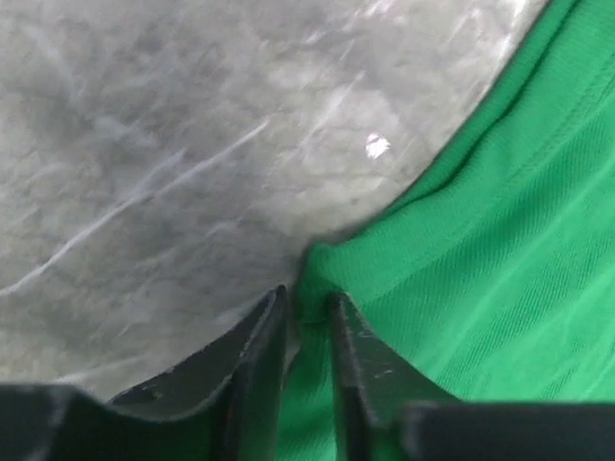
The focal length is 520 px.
Q1. which one is more distant the surface at (220, 319) or the surface at (269, 445)
A1. the surface at (220, 319)

Q2. which one is more distant the surface at (559, 279) or the surface at (481, 11)
A2. the surface at (559, 279)

Q3. which one is more distant the surface at (86, 157) or the surface at (364, 190)
A3. the surface at (364, 190)

Q4. I'd like the distance from the camera to the surface at (37, 73). Report lengths in cm. Roughly is fine. Spell it out.
A4. ten centimetres

